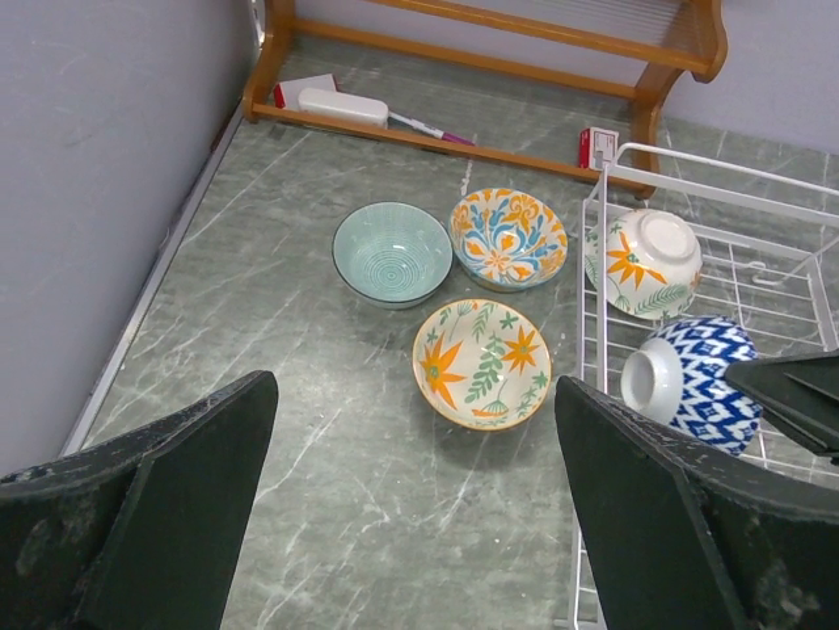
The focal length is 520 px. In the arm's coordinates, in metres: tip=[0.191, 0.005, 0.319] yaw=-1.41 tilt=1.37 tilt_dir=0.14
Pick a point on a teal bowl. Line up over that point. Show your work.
Teal bowl: at (391, 248)
Spot straight below the gripper: (372, 520)
Gap right in the picture ~ 0.004 m
Gap up in the picture ~ 0.248 m
Picture right, in the arm's axes = (cos(yaw), sin(yaw)) = (cos(-1.41), sin(-1.41)) = (0.160, -0.987)
Picture up, in the arm's axes = (-sin(yaw), cos(yaw)) = (0.987, 0.160)
Move = gap right * picture right + gap up * picture up = 0.004 * (0.160, -0.987) + 0.248 * (0.987, 0.160) = (0.245, 0.036) m
Goal = tip + move = (0.191, 0.005) + (0.245, 0.036) = (0.436, 0.041) m
Length of the move = sqrt(0.245**2 + 0.036**2) = 0.248 m
Lined up before moving (within 0.02 m)? 0.248 >= 0.02, so no
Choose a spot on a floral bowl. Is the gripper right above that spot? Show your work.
Floral bowl: at (507, 236)
Spot straight below the gripper: (372, 520)
Gap right in the picture ~ 0.130 m
Gap up in the picture ~ 0.290 m
Picture right, in the arm's axes = (cos(yaw), sin(yaw)) = (cos(-1.41), sin(-1.41)) = (0.160, -0.987)
Picture up, in the arm's axes = (-sin(yaw), cos(yaw)) = (0.987, 0.160)
Move = gap right * picture right + gap up * picture up = 0.130 * (0.160, -0.987) + 0.290 * (0.987, 0.160) = (0.307, -0.082) m
Goal = tip + move = (0.191, 0.005) + (0.307, -0.082) = (0.498, -0.077) m
Length of the move = sqrt(0.307**2 + (-0.082)**2) = 0.318 m
Lined up (within 0.02 m)? 0.318 >= 0.02, so no
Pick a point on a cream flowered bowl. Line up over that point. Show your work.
Cream flowered bowl: at (481, 360)
Spot straight below the gripper: (372, 520)
Gap right in the picture ~ 0.095 m
Gap up in the picture ~ 0.144 m
Picture right, in the arm's axes = (cos(yaw), sin(yaw)) = (cos(-1.41), sin(-1.41)) = (0.160, -0.987)
Picture up, in the arm's axes = (-sin(yaw), cos(yaw)) = (0.987, 0.160)
Move = gap right * picture right + gap up * picture up = 0.095 * (0.160, -0.987) + 0.144 * (0.987, 0.160) = (0.157, -0.071) m
Goal = tip + move = (0.191, 0.005) + (0.157, -0.071) = (0.348, -0.066) m
Length of the move = sqrt(0.157**2 + (-0.071)**2) = 0.172 m
Lined up before moving (within 0.02 m)? 0.172 >= 0.02, so no
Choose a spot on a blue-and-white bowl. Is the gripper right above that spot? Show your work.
Blue-and-white bowl: at (674, 383)
Spot straight below the gripper: (372, 520)
Gap right in the picture ~ 0.202 m
Gap up in the picture ~ 0.080 m
Picture right, in the arm's axes = (cos(yaw), sin(yaw)) = (cos(-1.41), sin(-1.41)) = (0.160, -0.987)
Picture up, in the arm's axes = (-sin(yaw), cos(yaw)) = (0.987, 0.160)
Move = gap right * picture right + gap up * picture up = 0.202 * (0.160, -0.987) + 0.080 * (0.987, 0.160) = (0.111, -0.187) m
Goal = tip + move = (0.191, 0.005) + (0.111, -0.187) = (0.302, -0.182) m
Length of the move = sqrt(0.111**2 + (-0.187)**2) = 0.217 m
Lined up (within 0.02 m)? 0.217 >= 0.02, so no
